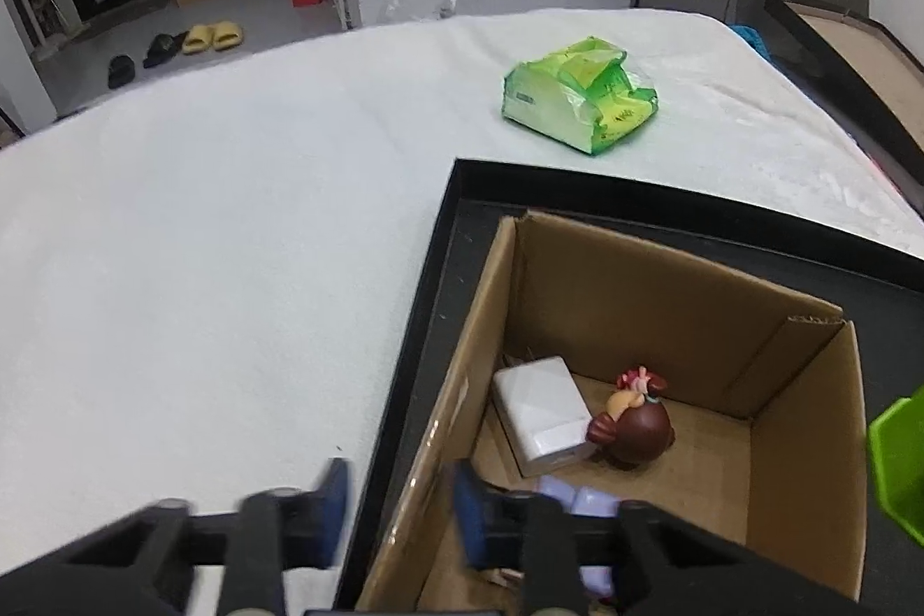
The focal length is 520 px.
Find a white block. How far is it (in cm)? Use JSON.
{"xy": [546, 412], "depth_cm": 22.3}
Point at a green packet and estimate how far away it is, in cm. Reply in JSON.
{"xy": [579, 93], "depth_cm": 35.4}
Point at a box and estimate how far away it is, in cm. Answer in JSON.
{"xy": [675, 294], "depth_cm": 19.0}
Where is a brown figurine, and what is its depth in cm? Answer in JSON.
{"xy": [632, 422], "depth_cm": 20.7}
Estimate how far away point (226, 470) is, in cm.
25.7
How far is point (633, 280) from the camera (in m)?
0.20
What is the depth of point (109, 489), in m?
0.26
